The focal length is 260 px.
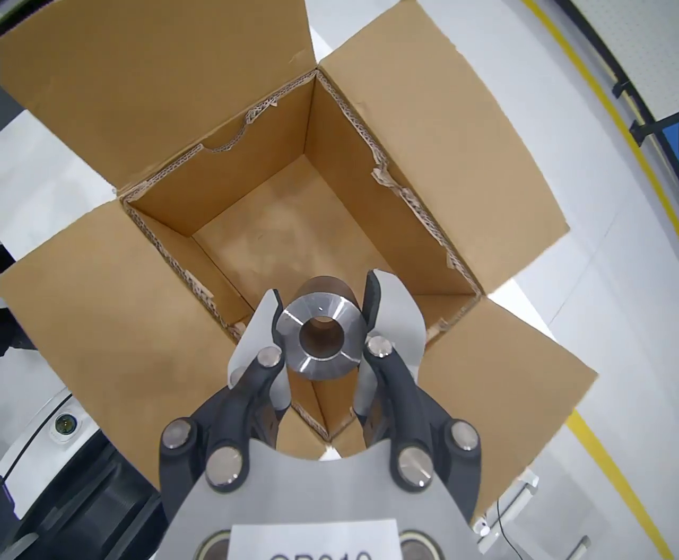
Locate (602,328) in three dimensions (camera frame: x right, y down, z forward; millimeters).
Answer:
(1491, 280, 1325)

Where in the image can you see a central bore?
(322, 344)

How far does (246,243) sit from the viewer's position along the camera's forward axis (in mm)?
386

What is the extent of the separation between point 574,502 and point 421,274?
1.935 metres

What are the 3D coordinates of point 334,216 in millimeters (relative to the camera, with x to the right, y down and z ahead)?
(3, -95, 411)

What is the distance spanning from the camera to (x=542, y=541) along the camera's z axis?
1196 millimetres

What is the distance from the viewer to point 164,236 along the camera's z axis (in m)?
0.259

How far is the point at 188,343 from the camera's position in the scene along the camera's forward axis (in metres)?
0.214

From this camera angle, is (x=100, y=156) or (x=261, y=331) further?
(x=100, y=156)

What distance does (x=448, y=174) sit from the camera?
0.869 feet

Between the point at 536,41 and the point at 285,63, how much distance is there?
6.597 feet

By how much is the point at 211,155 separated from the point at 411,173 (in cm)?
20.8

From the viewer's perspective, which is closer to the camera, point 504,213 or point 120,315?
point 120,315

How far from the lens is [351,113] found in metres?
0.261

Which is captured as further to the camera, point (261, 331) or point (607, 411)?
point (607, 411)

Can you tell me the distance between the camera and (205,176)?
0.281 meters

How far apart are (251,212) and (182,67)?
0.710 ft

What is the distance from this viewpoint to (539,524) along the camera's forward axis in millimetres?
1193
